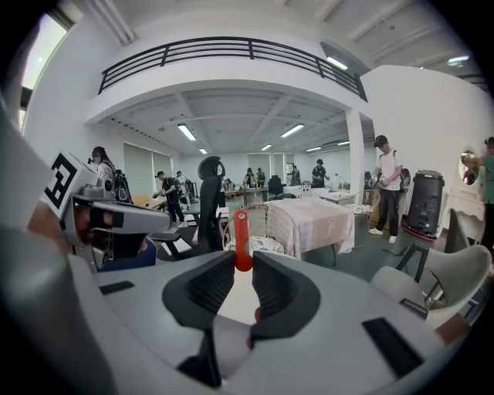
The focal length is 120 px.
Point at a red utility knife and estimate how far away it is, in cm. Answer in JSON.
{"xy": [243, 241], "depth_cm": 10.3}
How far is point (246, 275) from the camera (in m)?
0.284
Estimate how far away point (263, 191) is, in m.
4.000
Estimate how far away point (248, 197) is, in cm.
395.8
